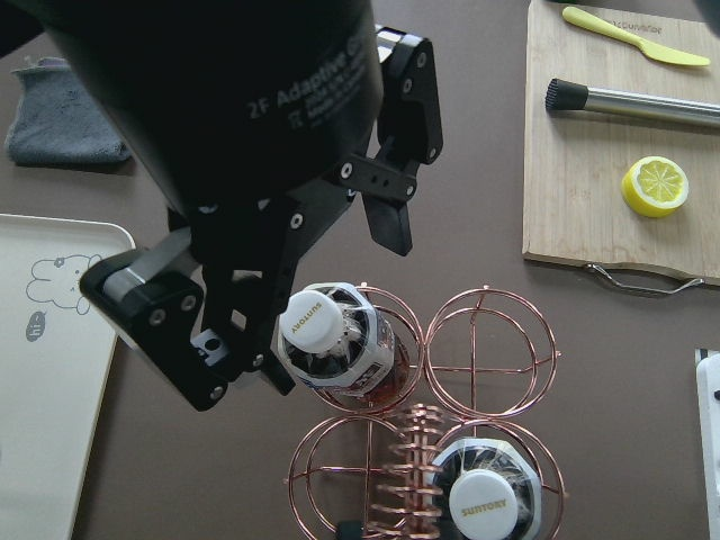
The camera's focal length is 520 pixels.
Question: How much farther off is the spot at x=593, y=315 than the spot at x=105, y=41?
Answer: 390 millimeters

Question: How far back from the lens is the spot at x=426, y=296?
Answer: 502 millimeters

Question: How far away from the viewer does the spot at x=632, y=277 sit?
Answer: 515 millimeters

